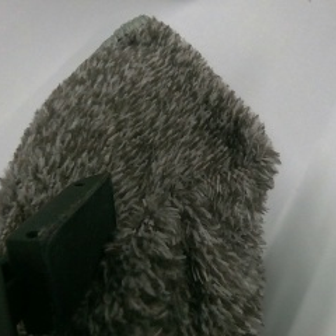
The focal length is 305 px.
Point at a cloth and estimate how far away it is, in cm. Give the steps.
Location: (149, 175)
Edge pixels: (39, 108), (261, 309)
Size in pixels = √((261 - 39)² + (309 - 108)²) = 299 px
Physical size ≈ 10.8 cm
Distance from the camera = focal length · physical size / size in pixels = 305 · 10.8 / 299 = 11.0 cm
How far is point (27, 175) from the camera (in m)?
0.104
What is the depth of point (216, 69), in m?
0.157
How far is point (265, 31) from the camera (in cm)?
16.8
